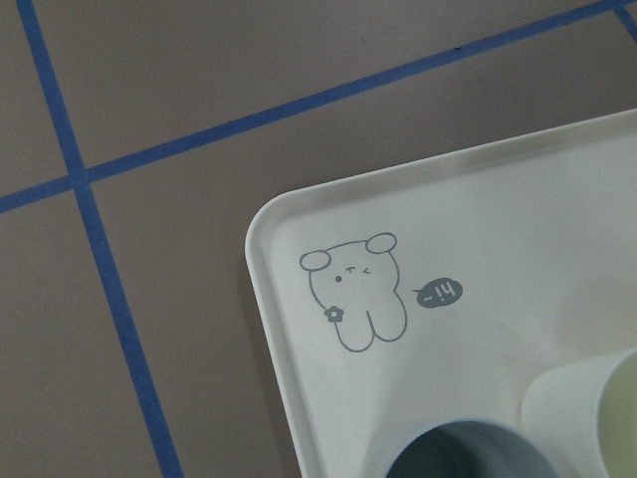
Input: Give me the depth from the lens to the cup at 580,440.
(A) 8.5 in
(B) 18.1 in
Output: A
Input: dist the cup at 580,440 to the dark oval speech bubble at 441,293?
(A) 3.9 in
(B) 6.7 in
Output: A
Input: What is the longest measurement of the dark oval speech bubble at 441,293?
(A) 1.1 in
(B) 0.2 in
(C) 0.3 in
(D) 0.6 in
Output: A
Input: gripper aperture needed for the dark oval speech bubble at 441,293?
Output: 0.6 in
